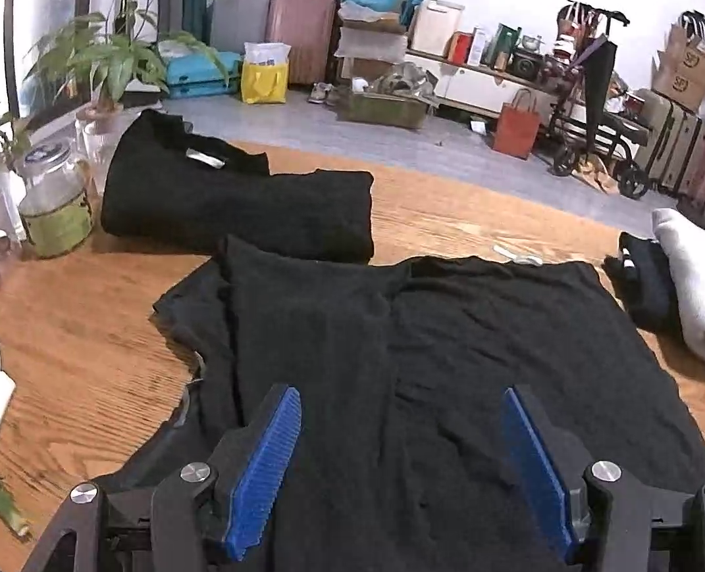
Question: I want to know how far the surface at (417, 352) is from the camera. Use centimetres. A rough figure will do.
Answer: approx. 35 centimetres

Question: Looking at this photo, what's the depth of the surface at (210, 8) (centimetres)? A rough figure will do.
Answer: approx. 223 centimetres

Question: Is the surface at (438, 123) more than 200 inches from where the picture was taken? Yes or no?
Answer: no

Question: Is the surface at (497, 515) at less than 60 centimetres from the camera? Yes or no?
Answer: yes

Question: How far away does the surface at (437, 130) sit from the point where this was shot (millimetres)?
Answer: approx. 2151 millimetres

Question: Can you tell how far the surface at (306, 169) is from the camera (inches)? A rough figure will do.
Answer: approx. 24 inches

